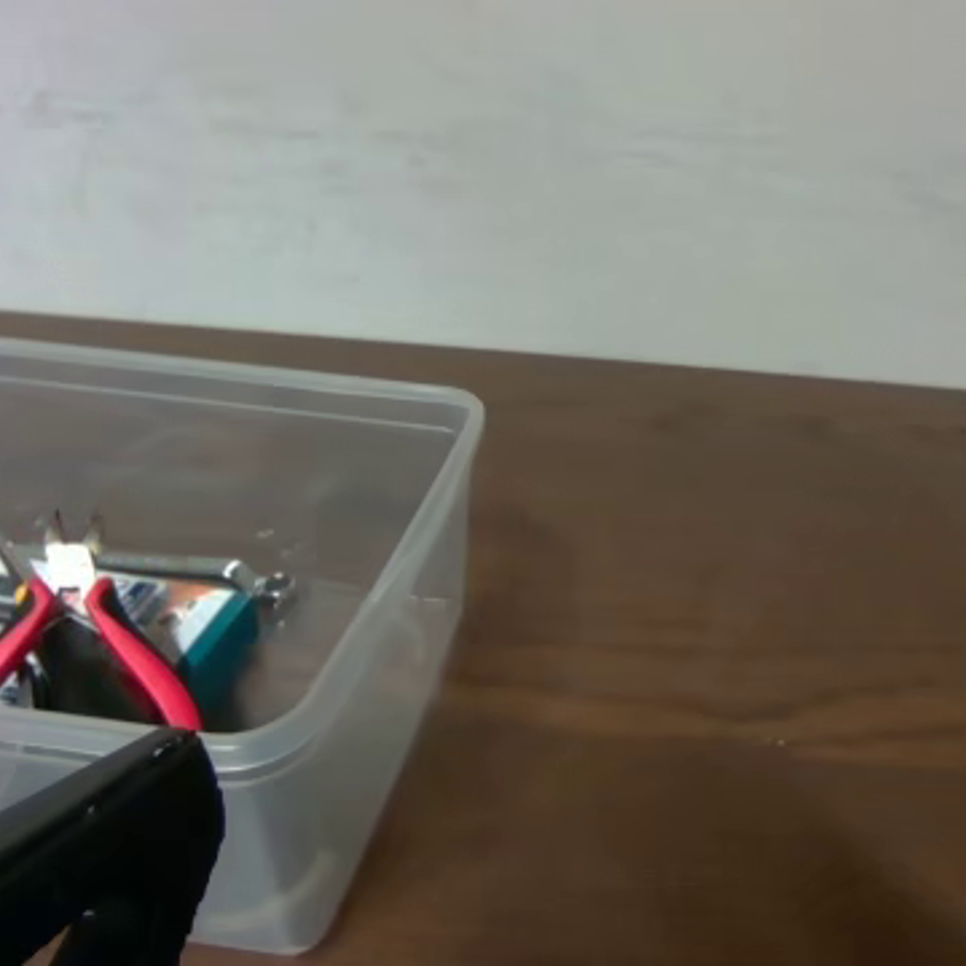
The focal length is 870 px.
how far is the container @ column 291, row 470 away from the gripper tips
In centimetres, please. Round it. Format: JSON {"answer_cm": 29}
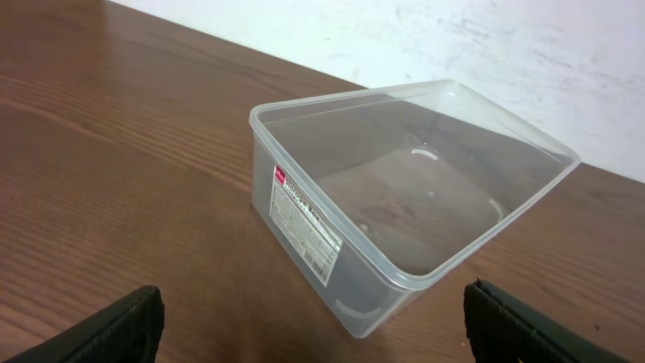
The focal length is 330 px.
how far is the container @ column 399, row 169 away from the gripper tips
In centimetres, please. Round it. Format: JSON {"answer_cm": 35}
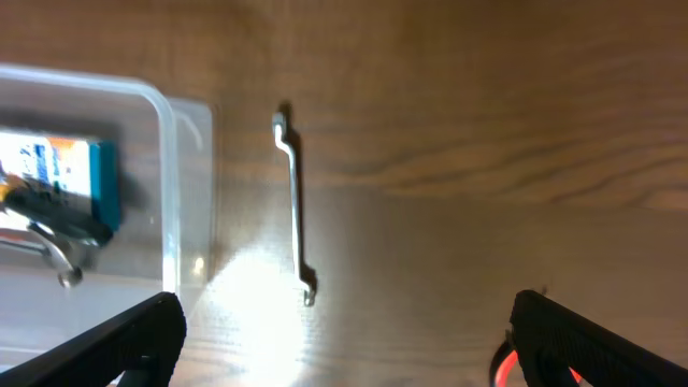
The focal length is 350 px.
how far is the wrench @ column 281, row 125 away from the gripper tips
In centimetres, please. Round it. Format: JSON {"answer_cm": 20}
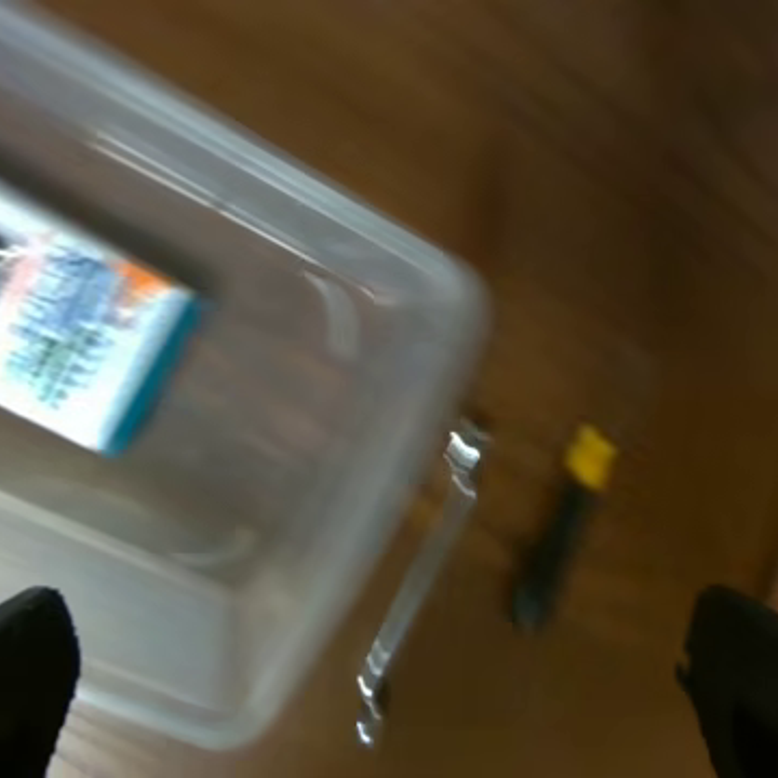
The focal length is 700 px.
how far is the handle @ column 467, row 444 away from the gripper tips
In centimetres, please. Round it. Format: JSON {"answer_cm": 25}
